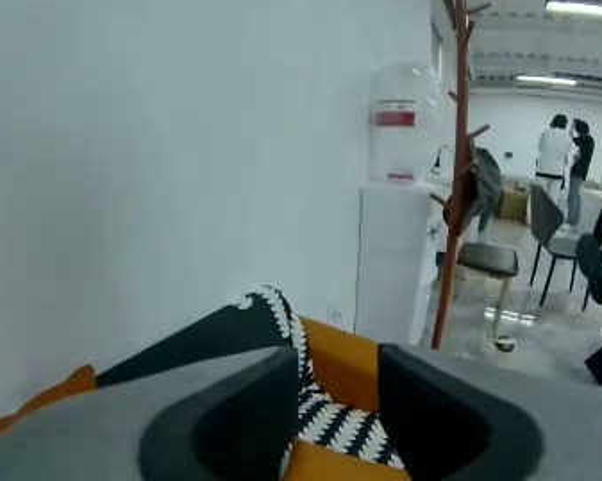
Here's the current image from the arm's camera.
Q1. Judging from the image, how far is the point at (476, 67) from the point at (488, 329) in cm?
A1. Around 497.0 cm.

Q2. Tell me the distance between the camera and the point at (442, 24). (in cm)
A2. Around 231.8 cm.

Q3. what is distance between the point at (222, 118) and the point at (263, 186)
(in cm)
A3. Around 18.1 cm.

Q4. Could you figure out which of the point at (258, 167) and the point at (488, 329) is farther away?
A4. The point at (488, 329).

